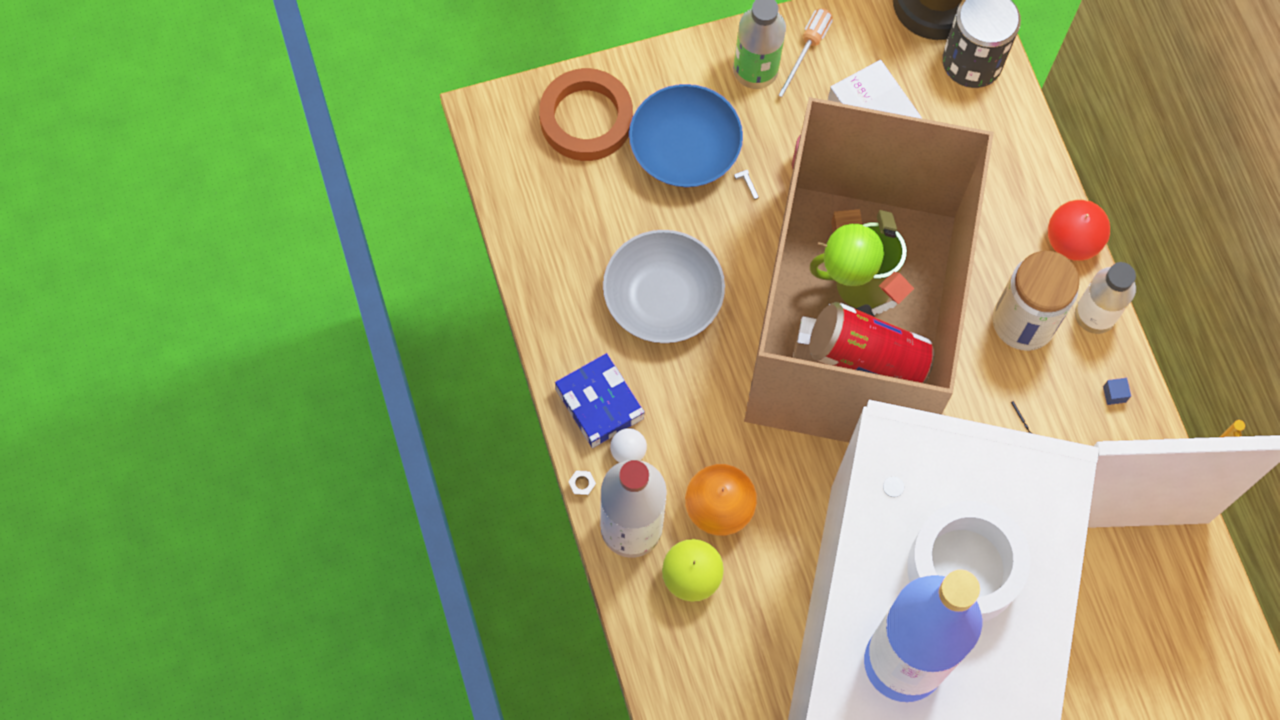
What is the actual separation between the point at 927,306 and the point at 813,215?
0.560 ft

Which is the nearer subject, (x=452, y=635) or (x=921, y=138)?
(x=452, y=635)

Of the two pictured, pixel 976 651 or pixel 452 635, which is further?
pixel 976 651

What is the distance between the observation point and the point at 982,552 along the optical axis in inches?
71.91

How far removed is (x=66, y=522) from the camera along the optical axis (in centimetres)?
275.9

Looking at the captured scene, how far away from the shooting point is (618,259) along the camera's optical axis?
7.216 ft

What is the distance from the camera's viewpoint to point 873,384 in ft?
6.458

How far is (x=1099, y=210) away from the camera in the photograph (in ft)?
7.203

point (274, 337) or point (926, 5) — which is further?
point (274, 337)

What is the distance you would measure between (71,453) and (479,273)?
650 mm

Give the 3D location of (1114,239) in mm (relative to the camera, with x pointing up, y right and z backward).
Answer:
(172, 678, -2749)

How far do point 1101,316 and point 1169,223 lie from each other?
1.469ft

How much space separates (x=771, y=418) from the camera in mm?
2133

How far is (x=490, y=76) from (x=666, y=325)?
94.9cm

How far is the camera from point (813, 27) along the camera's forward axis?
2308 millimetres

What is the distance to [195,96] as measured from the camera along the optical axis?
2.992m

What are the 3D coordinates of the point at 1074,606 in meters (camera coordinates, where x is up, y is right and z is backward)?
(-0.232, 0.409, -1.810)
